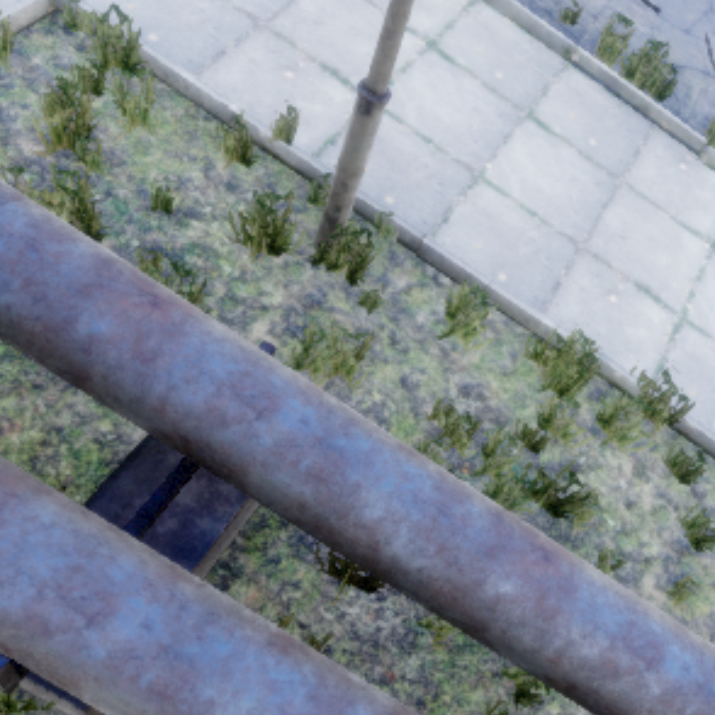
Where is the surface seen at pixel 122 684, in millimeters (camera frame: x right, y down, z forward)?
(-803, 1150, 2717)

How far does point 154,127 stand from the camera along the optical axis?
5.67 m

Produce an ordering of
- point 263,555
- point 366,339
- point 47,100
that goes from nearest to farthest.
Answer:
point 263,555
point 366,339
point 47,100

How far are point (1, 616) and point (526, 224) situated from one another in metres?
4.72

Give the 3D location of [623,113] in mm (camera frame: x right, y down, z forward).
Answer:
(2522, -2234, 7370)

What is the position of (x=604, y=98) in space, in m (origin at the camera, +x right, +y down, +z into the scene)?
(2.34, -2.36, 7.40)

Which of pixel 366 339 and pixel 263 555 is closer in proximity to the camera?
pixel 263 555

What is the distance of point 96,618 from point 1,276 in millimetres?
1491

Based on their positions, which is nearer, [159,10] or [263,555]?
[263,555]

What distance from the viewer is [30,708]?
360 centimetres

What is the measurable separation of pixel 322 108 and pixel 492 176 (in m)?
1.40

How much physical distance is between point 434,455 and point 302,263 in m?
1.68

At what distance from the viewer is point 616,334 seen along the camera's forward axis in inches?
231

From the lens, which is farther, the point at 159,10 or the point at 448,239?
the point at 159,10

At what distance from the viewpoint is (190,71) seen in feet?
20.2

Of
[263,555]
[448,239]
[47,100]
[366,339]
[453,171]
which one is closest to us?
[263,555]

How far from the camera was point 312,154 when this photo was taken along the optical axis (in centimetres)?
604

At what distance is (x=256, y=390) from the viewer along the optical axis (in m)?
3.38

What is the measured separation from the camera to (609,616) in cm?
316

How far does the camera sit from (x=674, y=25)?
27.6 ft

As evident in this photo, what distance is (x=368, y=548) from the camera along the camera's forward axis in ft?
10.8

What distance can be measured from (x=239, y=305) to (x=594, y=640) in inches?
121

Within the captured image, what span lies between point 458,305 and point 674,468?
1927 mm
